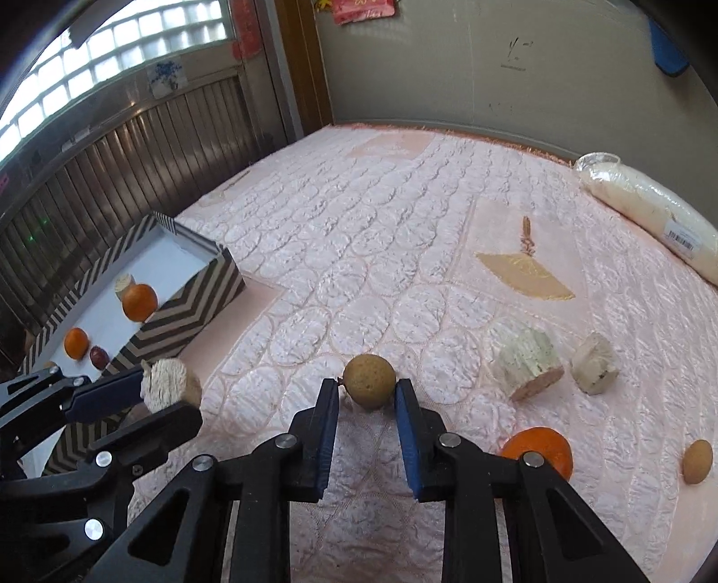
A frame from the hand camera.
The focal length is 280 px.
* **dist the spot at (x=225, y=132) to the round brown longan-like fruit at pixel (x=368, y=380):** 606 mm
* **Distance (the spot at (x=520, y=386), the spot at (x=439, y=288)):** 83 mm
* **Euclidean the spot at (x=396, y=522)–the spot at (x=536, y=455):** 63 mm
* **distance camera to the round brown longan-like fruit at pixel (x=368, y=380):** 111 mm
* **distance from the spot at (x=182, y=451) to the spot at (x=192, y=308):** 89 mm
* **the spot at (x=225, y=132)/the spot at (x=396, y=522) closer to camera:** The spot at (x=396, y=522)
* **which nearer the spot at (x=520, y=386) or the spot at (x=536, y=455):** The spot at (x=536, y=455)
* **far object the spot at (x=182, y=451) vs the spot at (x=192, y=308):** The spot at (x=192, y=308)
